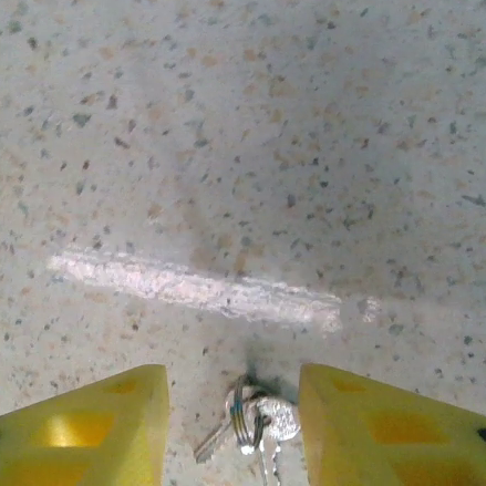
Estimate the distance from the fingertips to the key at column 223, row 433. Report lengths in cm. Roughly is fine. 5
